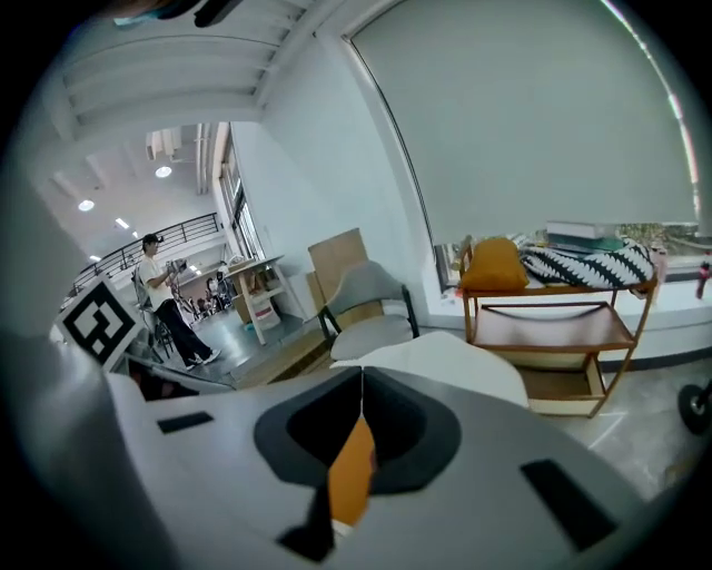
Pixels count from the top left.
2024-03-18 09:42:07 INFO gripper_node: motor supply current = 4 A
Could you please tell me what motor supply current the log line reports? 4 A
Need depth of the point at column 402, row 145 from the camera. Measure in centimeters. The depth at the point at column 402, row 145 is 83 cm.
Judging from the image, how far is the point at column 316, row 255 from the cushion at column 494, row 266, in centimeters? In the real scene, the point at column 316, row 255 and the cushion at column 494, row 266 are separated by 130 cm, point to point.
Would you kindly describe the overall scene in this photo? This is a wide fisheye view of a bright indoor space with white walls and a large window covered by a pale blind. A grey chair and a shelved cart holding cushions stand near the window, with dark gripper jaws in the foreground. On the left, a person in a white top and dark trousers stands in a larger room with a railing above.
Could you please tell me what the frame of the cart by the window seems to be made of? It looks like wood.
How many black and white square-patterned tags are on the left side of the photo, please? One.
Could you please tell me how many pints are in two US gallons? 16 US pints.
